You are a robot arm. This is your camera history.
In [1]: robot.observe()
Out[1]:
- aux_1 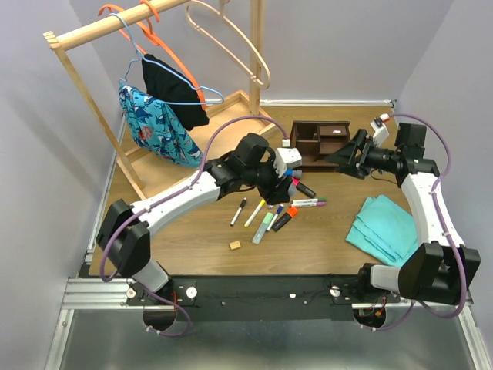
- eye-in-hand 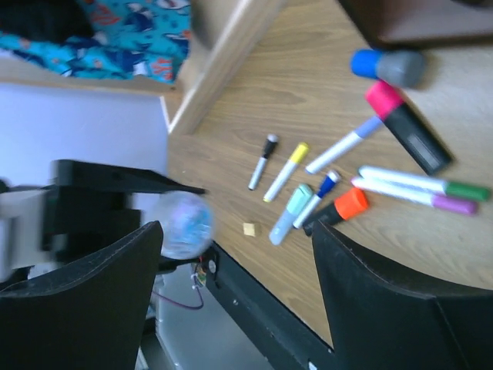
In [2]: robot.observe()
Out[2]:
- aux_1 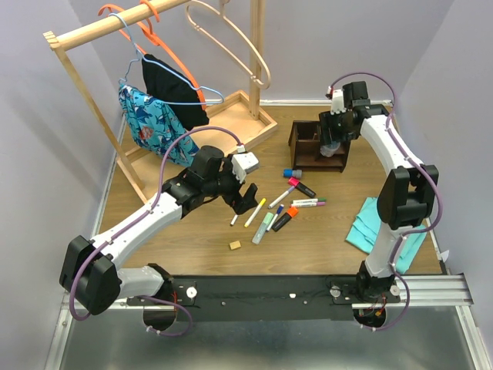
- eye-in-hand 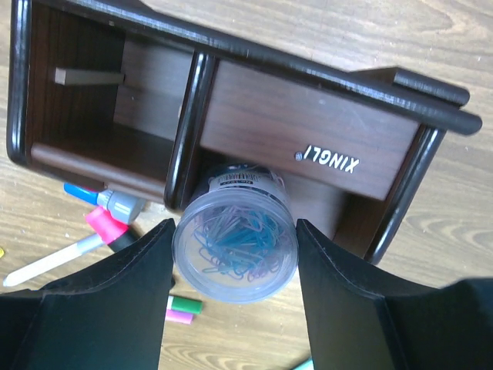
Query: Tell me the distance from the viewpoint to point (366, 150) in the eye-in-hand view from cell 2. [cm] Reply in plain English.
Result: Roughly 13.6 centimetres from the viewpoint.
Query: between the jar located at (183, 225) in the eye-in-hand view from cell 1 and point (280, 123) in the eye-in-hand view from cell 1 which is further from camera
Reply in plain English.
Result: Point (280, 123) in the eye-in-hand view from cell 1.
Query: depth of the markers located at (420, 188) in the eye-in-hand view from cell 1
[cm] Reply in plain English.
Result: The markers located at (420, 188) in the eye-in-hand view from cell 1 sits about 28.6 centimetres away.
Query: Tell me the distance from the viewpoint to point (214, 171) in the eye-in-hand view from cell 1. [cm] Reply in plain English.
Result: 64.3 centimetres, roughly.
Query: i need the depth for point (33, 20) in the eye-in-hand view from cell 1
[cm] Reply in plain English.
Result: 40.5 centimetres from the camera.
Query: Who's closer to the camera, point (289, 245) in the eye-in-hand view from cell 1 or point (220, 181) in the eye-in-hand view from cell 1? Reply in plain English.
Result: Point (289, 245) in the eye-in-hand view from cell 1 is closest.
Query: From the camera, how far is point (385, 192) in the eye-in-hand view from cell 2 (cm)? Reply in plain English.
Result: The camera is 14.2 centimetres from point (385, 192) in the eye-in-hand view from cell 2.
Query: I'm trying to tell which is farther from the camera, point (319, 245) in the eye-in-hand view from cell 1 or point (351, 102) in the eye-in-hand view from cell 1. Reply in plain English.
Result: Point (351, 102) in the eye-in-hand view from cell 1 is the farther one.
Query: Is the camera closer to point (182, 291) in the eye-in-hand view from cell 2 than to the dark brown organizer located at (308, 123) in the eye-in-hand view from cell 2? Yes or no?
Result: no
